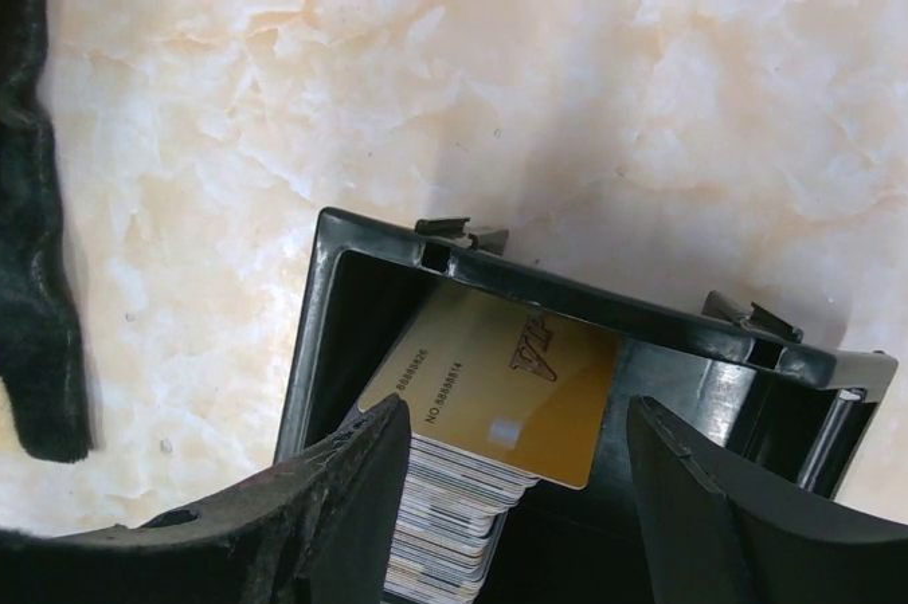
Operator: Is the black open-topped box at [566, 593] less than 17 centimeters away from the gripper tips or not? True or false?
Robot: True.
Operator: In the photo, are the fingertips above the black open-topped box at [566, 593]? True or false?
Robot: True.
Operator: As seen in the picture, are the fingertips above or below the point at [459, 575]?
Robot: Above.
